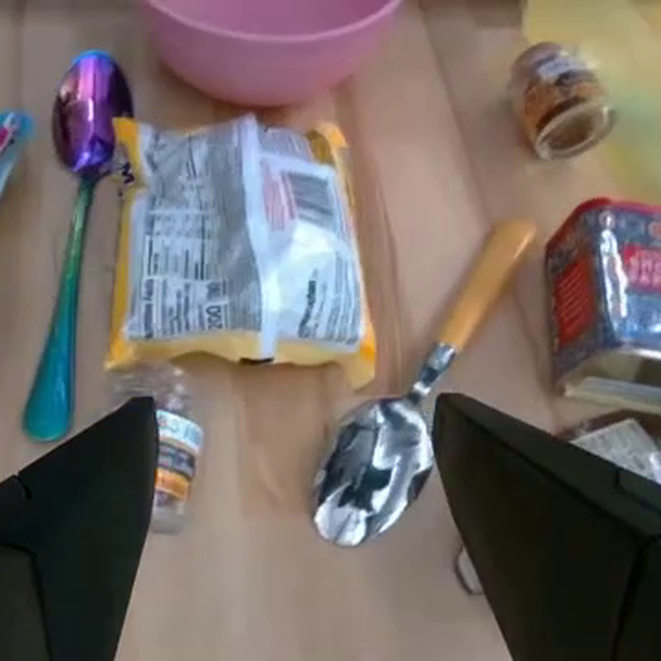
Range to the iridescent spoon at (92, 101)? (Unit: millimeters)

That's 299 millimeters.

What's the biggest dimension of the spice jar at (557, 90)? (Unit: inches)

around 2.5 inches

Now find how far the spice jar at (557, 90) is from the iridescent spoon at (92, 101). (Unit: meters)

approx 0.241 meters

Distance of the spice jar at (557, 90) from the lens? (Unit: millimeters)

About 312 millimeters from the camera.

